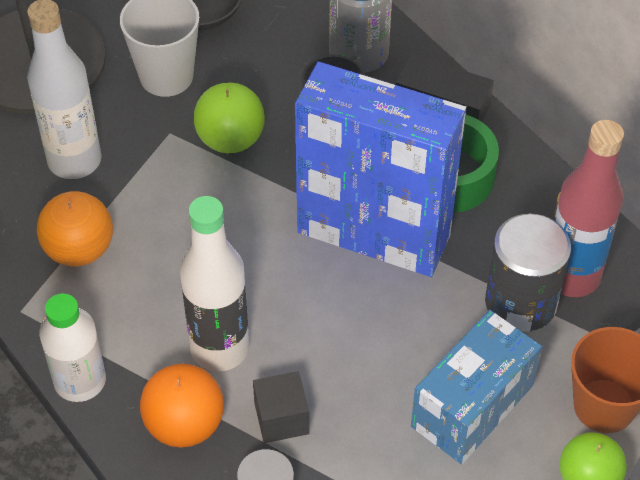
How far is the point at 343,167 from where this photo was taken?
58.14 inches

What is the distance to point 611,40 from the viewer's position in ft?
5.846

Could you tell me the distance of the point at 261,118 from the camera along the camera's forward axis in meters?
1.632

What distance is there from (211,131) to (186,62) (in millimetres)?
104

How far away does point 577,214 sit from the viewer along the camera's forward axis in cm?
144.5

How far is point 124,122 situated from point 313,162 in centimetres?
29.7

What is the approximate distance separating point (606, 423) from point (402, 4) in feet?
2.938

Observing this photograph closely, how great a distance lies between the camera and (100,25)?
1774 mm

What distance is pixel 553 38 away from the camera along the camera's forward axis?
1881 mm

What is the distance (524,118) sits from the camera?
80.21 inches

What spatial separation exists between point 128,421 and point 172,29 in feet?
1.583

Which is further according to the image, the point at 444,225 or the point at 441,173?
the point at 444,225

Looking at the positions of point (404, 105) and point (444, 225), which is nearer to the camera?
point (404, 105)

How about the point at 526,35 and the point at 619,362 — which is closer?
the point at 619,362

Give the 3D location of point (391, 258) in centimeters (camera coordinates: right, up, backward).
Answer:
(7.5, -1.9, -156.8)

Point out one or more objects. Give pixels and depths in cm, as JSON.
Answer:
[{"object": "box", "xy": [475, 386], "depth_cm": 140.3}, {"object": "bottle", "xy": [214, 291], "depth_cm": 138.6}]

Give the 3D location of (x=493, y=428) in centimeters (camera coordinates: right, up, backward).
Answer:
(16.8, -18.3, -146.0)

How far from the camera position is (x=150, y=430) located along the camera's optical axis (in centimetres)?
141.9
